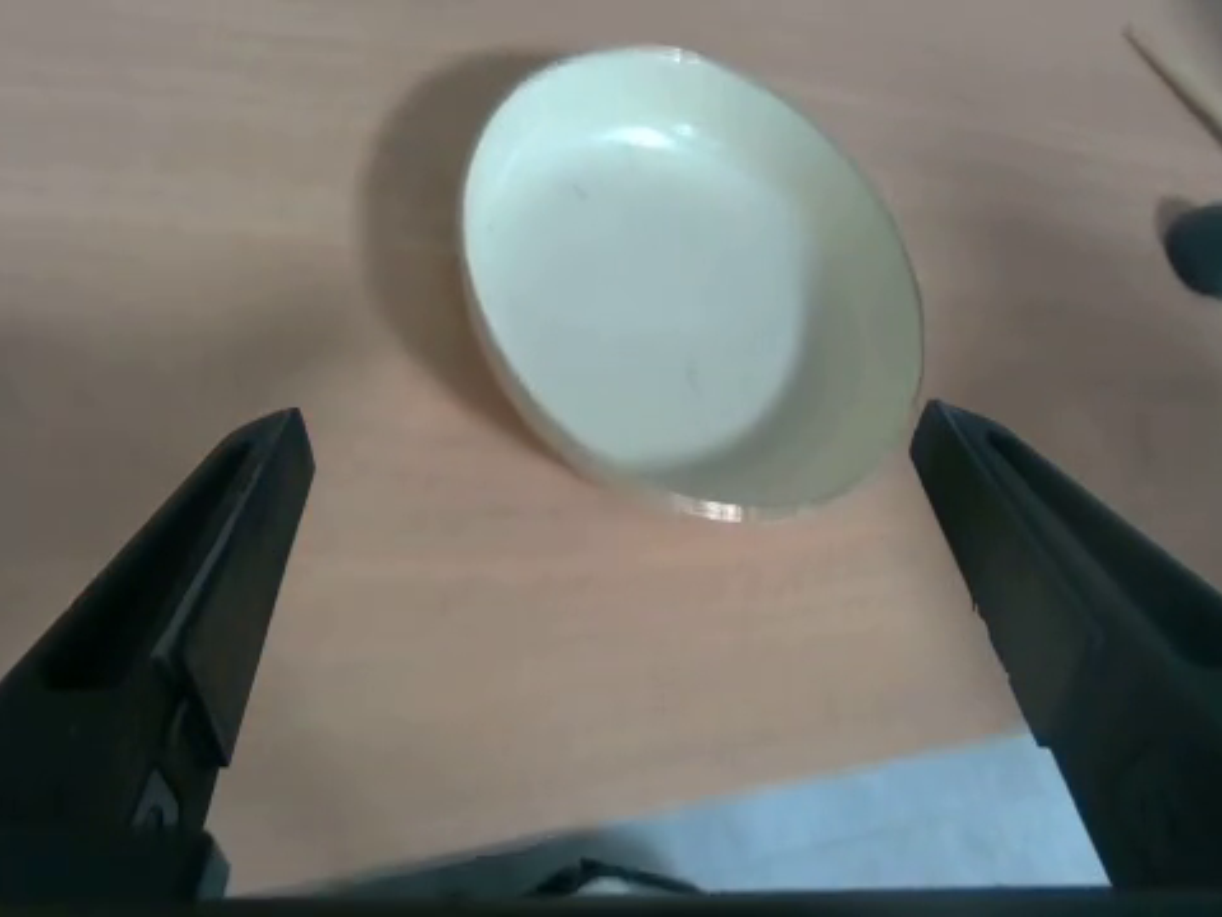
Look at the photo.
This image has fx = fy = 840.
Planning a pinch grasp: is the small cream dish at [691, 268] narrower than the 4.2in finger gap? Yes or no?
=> No.
